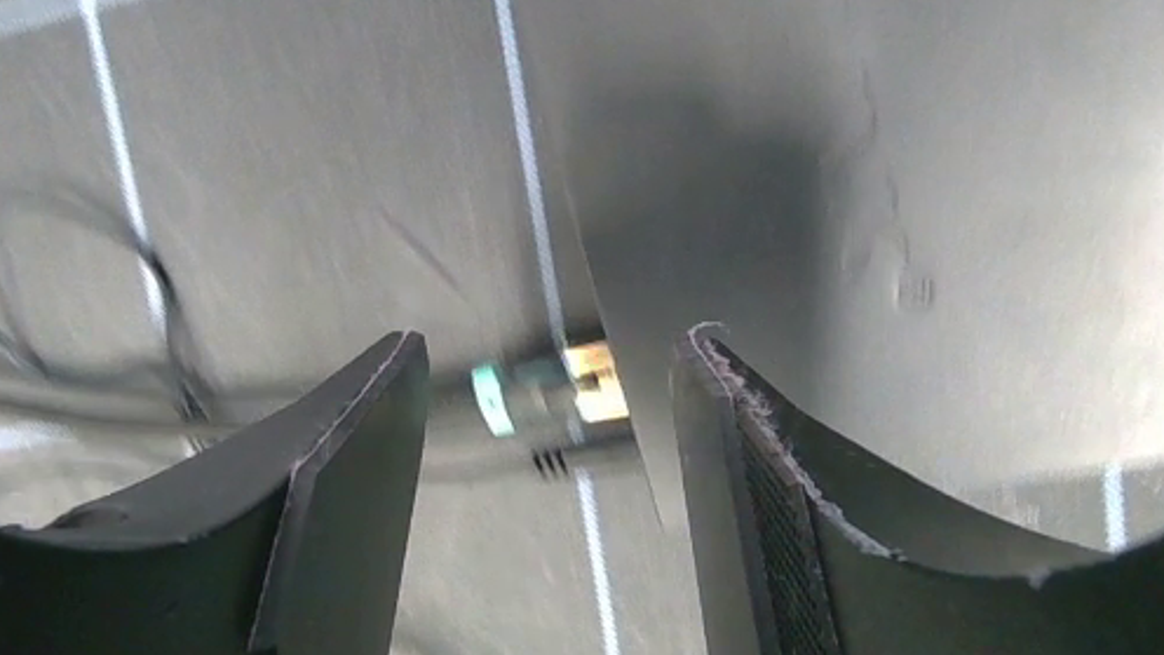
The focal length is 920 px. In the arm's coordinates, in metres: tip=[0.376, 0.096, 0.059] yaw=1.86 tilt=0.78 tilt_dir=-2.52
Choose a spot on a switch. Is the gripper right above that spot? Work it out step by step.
Switch: at (594, 381)
Where the gripper would land: (586, 331)
Error right in the image ≈ -0.001 m
Error up in the image ≈ -0.012 m
Image right, in the arm's axes = (cos(yaw), sin(yaw)) = (cos(1.86), sin(1.86)) = (-0.285, 0.958)
Image up, in the arm's axes = (-sin(yaw), cos(yaw)) = (-0.958, -0.285)
Move = error right * image right + error up * image up = -0.001 * (-0.285, 0.958) + (-0.012) * (-0.958, -0.285) = (0.012, 0.002) m
Goal = tip + move = (0.376, 0.096) + (0.012, 0.002) = (0.388, 0.098) m
Length of the move = sqrt(0.012^2 + 0.002^2) = 0.012 m
Lined up (within 0.02 m)? 0.012 < 0.02, so yes
